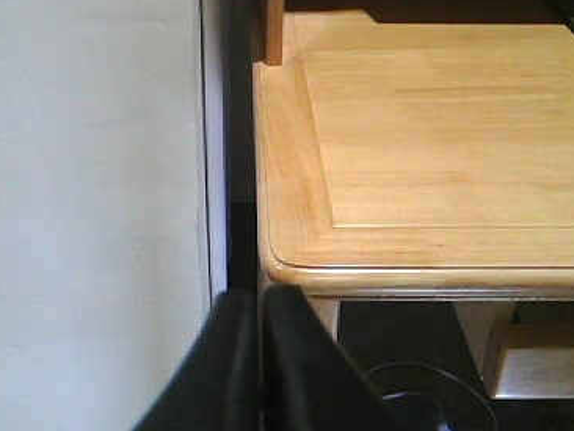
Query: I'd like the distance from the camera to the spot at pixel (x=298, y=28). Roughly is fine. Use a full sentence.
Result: Relative to the camera, the spot at pixel (x=298, y=28) sits at a depth of 785 mm.
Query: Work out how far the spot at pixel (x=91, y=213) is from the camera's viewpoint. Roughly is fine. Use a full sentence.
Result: Relative to the camera, the spot at pixel (x=91, y=213) sits at a depth of 776 mm.
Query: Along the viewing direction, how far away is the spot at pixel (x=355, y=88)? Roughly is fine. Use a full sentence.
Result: Measured from the camera, the spot at pixel (x=355, y=88) is 669 mm away.
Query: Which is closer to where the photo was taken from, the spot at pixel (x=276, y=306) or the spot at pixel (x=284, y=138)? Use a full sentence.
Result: Of the spot at pixel (x=284, y=138) and the spot at pixel (x=276, y=306), the one nearer the lens is the spot at pixel (x=276, y=306).
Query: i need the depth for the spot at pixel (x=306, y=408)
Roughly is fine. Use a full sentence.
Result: The camera is separated from the spot at pixel (x=306, y=408) by 85 mm.
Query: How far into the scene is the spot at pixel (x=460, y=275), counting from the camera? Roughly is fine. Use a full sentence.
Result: From the lens, the spot at pixel (x=460, y=275) is about 465 mm away.
